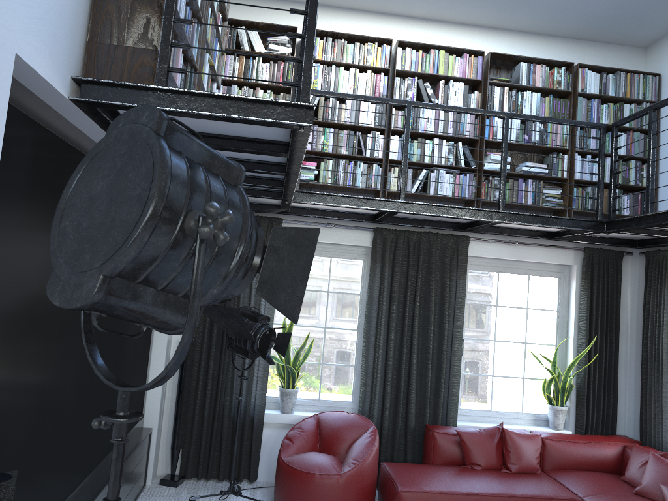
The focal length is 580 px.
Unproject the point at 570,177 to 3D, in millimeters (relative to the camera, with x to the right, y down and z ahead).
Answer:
(2278, -484, 5568)

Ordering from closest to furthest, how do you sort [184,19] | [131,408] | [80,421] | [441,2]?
1. [184,19]
2. [80,421]
3. [131,408]
4. [441,2]

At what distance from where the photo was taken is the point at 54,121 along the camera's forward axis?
2401mm

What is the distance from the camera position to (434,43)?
578 cm

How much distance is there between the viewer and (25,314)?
2.31m

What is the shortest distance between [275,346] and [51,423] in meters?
2.14

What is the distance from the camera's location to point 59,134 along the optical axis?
247cm

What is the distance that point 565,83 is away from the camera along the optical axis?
562 cm

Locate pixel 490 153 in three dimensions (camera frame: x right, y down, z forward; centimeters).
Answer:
(148, -70, 548)

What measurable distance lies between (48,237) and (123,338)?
5.41 feet

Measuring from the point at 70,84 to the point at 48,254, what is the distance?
0.74 meters

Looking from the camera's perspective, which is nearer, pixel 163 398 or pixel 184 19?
pixel 184 19

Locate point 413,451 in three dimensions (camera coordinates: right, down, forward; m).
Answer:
(0.73, 2.05, 5.29)

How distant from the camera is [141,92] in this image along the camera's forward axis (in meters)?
2.29

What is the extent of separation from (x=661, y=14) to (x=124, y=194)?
5.81 meters

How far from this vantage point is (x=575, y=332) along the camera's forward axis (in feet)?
18.6

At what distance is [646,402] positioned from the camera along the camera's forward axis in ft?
17.5

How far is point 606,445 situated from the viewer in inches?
205

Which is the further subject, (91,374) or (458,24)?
(458,24)

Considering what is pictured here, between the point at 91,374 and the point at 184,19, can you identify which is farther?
the point at 91,374

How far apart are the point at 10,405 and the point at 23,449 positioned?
0.94ft

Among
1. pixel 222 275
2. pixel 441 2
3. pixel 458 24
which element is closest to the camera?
pixel 222 275

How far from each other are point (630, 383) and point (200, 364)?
4.15 meters
